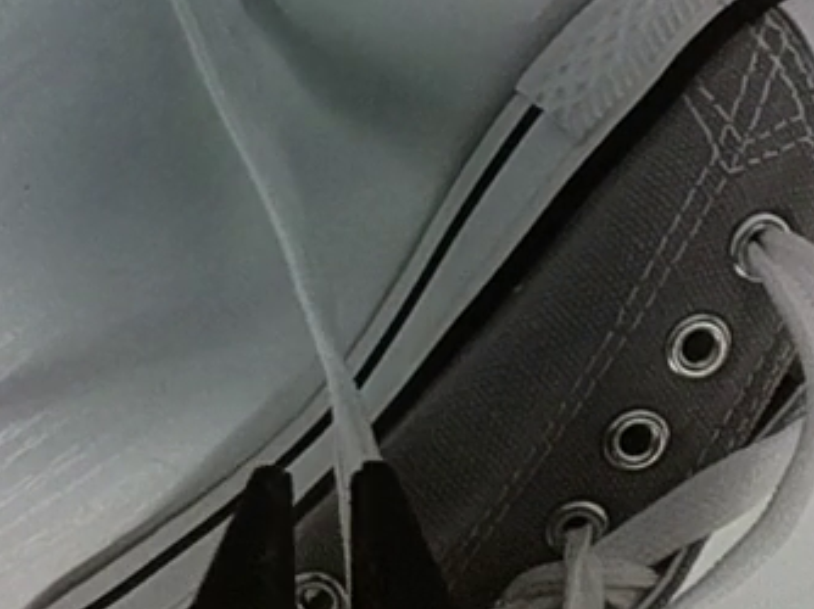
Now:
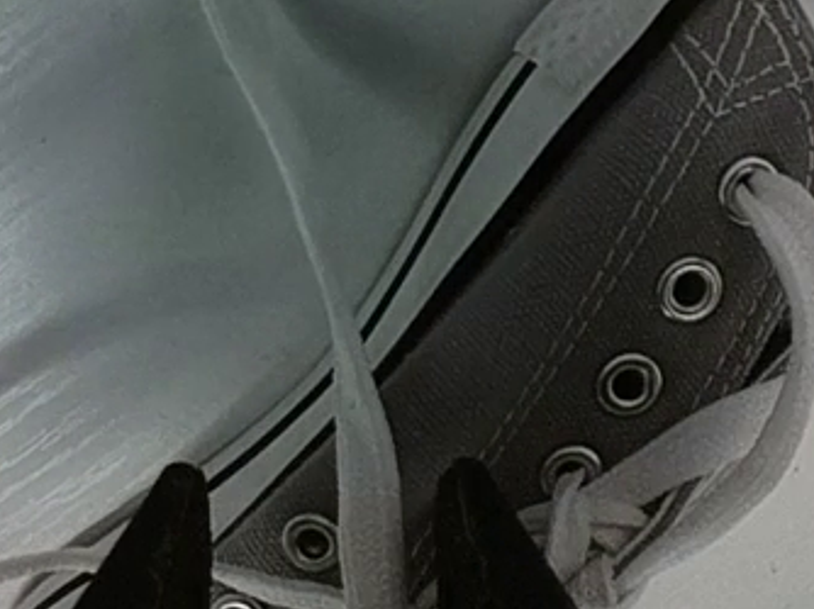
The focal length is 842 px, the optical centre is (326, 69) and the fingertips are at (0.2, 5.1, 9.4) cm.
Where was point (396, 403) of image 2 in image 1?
[399, 462]
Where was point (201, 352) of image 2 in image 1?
[191, 395]
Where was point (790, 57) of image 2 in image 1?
[805, 111]
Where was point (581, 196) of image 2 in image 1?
[591, 254]
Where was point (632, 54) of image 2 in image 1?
[644, 105]
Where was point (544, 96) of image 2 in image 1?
[551, 144]
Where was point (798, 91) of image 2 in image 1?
[811, 145]
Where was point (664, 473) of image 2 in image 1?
[673, 531]
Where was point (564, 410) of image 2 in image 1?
[571, 466]
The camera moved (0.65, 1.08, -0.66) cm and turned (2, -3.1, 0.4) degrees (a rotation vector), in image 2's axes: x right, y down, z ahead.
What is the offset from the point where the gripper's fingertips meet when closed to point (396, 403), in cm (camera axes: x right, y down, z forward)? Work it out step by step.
Match in image 1: (399, 462)
Lens distortion: too large to triangulate
Depth by eye ≈ 10.7 cm
Right of the camera ≈ 0.9 cm
Down from the camera ≈ 4.5 cm
Offset = (right, down, depth) - fingertips = (0.9, 4.5, 10.7) - (0.2, 5.1, 9.4) = (0.7, -0.6, 1.3) cm
Between the fingers? maybe
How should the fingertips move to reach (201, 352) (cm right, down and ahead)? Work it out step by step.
Match in image 1: (191, 395)
Lens distortion: too large to triangulate
Depth by eye ≈ 13.8 cm
Right of the camera ≈ -2.2 cm
Down from the camera ≈ 4.9 cm
Offset = (right, down, depth) - fingertips = (-2.2, 4.9, 13.8) - (0.2, 5.1, 9.4) = (-2.4, -0.2, 4.4) cm
Between the fingers? no
